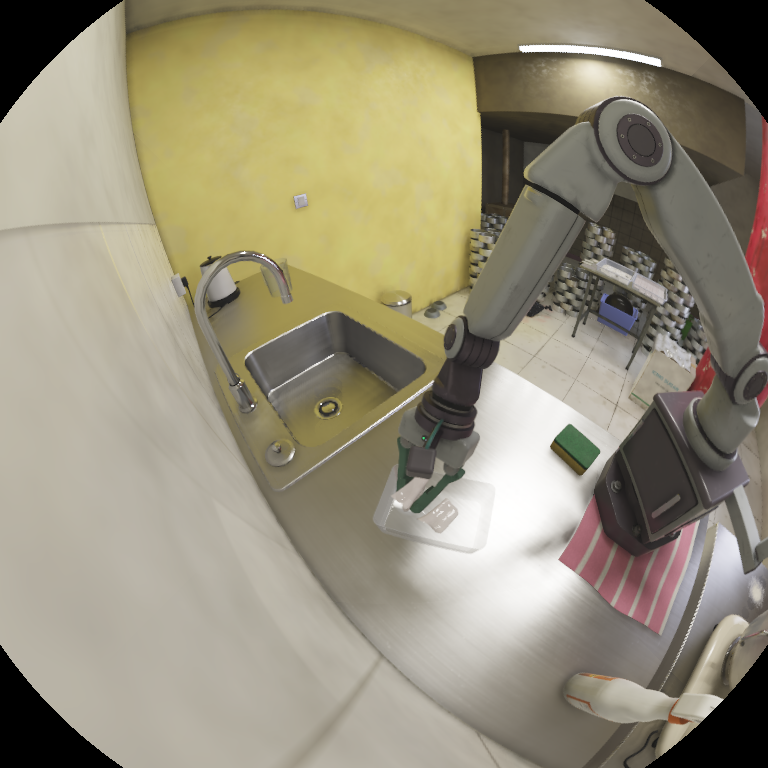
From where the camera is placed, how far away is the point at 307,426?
809mm

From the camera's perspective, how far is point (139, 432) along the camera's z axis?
0.437ft

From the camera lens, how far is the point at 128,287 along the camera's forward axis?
0.227 metres

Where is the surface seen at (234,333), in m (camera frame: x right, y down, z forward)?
(-0.558, -0.189, 0.931)

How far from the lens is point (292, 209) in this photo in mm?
1405

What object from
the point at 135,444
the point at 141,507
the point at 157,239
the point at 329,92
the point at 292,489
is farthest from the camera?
the point at 329,92

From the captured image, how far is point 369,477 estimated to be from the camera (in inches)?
19.38

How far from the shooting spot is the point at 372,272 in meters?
2.074

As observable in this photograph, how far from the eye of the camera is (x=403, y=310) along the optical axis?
2.128m

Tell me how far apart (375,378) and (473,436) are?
25.81 inches

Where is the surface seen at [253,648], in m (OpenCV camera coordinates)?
(-0.067, 0.135, 0.086)

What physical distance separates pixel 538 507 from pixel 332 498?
0.369 m

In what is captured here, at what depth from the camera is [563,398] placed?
1.711m

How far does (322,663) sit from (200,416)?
359 millimetres

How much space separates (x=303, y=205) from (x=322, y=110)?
675 mm

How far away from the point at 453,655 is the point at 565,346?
2514mm

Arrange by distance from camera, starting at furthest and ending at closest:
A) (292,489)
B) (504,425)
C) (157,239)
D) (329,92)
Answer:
(329,92) → (157,239) → (504,425) → (292,489)

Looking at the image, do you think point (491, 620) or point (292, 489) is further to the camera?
point (292, 489)

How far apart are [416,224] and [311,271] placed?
1026mm

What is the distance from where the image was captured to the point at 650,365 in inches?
53.38

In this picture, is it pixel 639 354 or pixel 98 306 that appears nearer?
pixel 98 306

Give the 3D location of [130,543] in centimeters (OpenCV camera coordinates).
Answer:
(-10.3, 6.5, 6.6)

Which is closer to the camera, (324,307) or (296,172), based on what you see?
(324,307)
